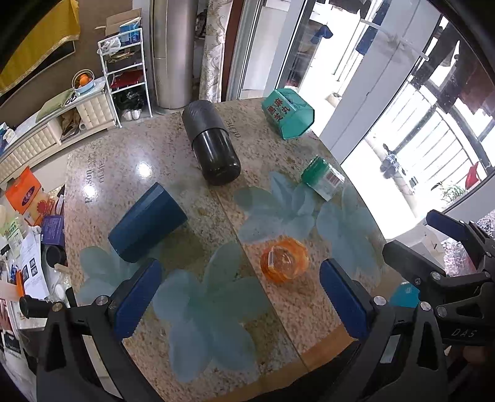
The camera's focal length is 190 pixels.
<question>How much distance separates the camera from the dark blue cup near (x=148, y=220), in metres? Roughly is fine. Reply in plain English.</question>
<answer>In this image, the depth of the dark blue cup near (x=148, y=220) is roughly 0.23 metres.</answer>
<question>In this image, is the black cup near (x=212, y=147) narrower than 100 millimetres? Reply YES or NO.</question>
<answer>YES.</answer>
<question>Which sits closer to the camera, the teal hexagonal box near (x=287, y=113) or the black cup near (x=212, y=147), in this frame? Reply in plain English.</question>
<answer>Between the teal hexagonal box near (x=287, y=113) and the black cup near (x=212, y=147), the one closer to the camera is the black cup.</answer>
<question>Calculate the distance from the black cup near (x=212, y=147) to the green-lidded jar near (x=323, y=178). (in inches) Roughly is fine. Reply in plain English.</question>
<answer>The black cup near (x=212, y=147) and the green-lidded jar near (x=323, y=178) are 8 inches apart.</answer>
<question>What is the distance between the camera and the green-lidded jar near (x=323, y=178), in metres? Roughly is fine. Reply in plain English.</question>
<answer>From the viewpoint of this photo, the green-lidded jar near (x=323, y=178) is 0.34 metres away.</answer>
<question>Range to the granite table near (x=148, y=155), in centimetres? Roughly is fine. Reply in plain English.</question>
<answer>Relative to the camera, the granite table near (x=148, y=155) sits at a depth of 35 centimetres.</answer>
